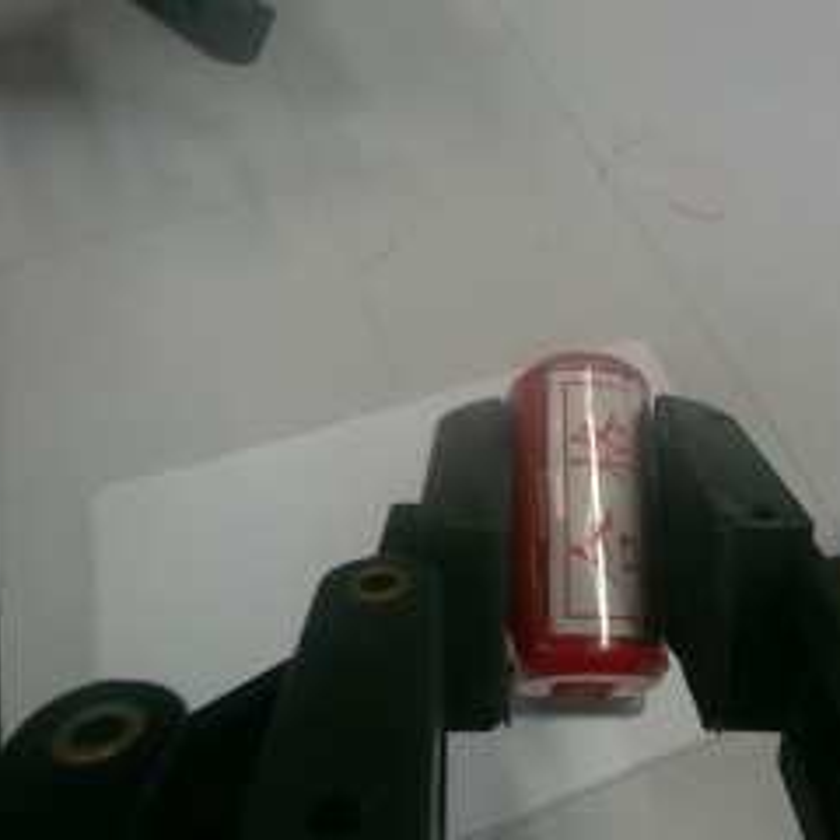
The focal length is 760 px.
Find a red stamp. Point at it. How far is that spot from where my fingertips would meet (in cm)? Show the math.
Where the fingertips would meet: pixel (573, 463), depth ≈ 11.2 cm
Red stamp: pixel (582, 526), depth ≈ 9.1 cm
Forward = object depth − fingertip depth = 9.1 − 11.2 = -2.1 cm
Right of the fingertips ≈ -0.1 cm
Down from the fingertips ≈ 0.6 cm
Straight-line distance = √(forward² + right² + down²) = √((-2.1)² + (-0.1)² + 0.6²) = 2.2 cm
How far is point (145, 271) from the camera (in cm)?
23.6
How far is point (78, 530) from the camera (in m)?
0.19
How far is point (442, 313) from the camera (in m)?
0.23
